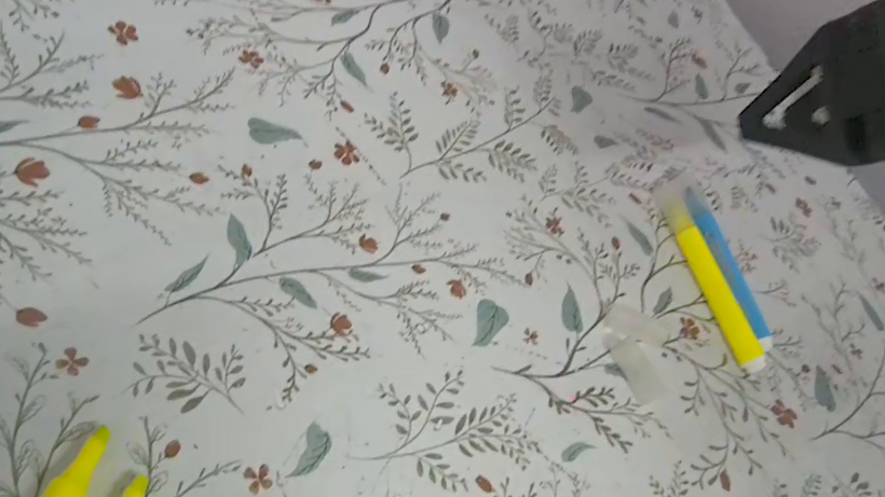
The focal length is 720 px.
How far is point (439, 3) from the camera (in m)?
0.51
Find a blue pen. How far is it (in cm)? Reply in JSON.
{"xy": [702, 212], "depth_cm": 49.0}
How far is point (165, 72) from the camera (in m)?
0.39
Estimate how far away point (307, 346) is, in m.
0.34
